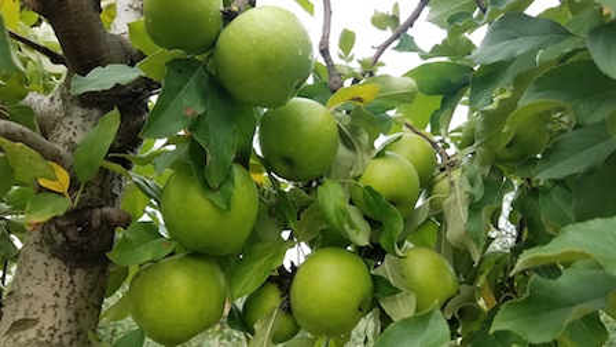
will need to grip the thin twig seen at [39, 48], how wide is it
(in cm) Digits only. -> 0.7
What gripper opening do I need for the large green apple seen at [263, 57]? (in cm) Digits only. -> 7.9
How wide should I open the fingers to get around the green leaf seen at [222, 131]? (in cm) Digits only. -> 4.8
